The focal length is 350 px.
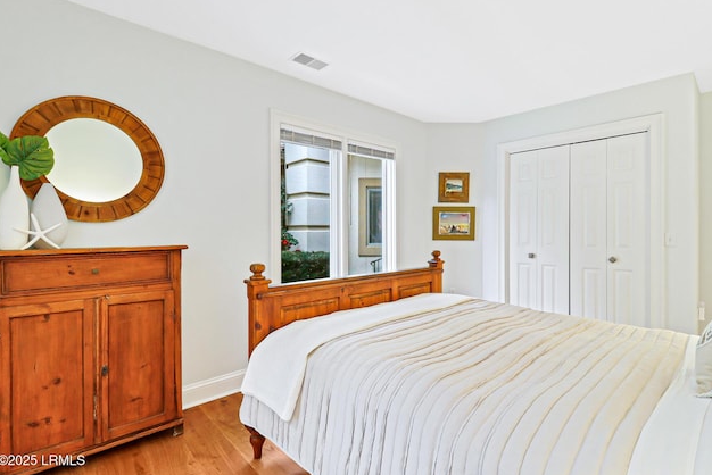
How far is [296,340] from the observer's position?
1668 mm

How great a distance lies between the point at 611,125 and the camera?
3.31 m

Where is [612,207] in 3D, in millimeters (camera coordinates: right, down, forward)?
(2484, -291, 3362)

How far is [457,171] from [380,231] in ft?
4.14

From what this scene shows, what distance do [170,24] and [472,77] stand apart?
2358 mm

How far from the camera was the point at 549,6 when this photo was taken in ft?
6.82

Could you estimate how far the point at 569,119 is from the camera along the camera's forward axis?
3590 millimetres

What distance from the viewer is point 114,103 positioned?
2.21 metres

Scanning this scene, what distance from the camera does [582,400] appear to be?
3.47 feet

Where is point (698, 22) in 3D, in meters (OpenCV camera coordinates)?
(2.20, -1.38, 2.23)

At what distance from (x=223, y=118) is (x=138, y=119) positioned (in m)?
0.58

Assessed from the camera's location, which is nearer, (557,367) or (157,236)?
(557,367)

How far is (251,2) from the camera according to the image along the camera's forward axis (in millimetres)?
2070

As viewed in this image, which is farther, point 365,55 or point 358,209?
point 358,209

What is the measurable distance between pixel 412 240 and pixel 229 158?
91.7 inches

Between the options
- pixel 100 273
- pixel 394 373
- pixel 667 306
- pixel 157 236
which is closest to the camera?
pixel 394 373

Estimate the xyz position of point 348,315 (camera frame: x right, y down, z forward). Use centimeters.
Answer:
(-4, 44, 196)

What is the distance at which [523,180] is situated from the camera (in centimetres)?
398

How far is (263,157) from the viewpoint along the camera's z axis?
114 inches

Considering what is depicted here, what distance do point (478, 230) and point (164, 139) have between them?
135 inches

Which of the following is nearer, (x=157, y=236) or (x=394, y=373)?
(x=394, y=373)

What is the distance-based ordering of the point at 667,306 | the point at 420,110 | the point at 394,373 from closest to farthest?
the point at 394,373
the point at 667,306
the point at 420,110

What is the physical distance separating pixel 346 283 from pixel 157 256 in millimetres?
1122
